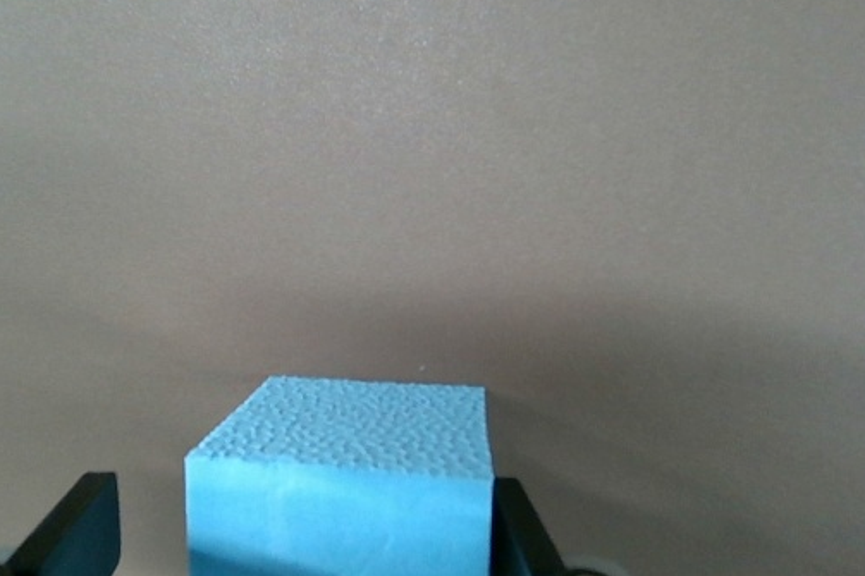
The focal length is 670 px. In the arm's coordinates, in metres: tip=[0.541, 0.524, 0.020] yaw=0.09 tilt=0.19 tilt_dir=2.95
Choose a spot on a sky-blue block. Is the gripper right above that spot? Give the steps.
Sky-blue block: at (341, 494)
Going straight down, the gripper lands at: (307, 494)
Error right in the picture ~ 0.016 m
Error up in the picture ~ 0.017 m
Picture right, in the arm's axes = (cos(yaw), sin(yaw)) = (cos(0.09), sin(0.09)) = (0.996, 0.090)
Picture up, in the arm's axes = (-sin(yaw), cos(yaw)) = (-0.090, 0.996)
Move = error right * picture right + error up * picture up = 0.016 * (0.996, 0.090) + 0.017 * (-0.090, 0.996) = (0.014, 0.018) m
Goal = tip + move = (0.541, 0.524) + (0.014, 0.018) = (0.555, 0.542) m
Distance to move = sqrt(0.014**2 + 0.018**2) = 0.023 m
Lined up (within 0.02 m)? 0.023 >= 0.02, so no
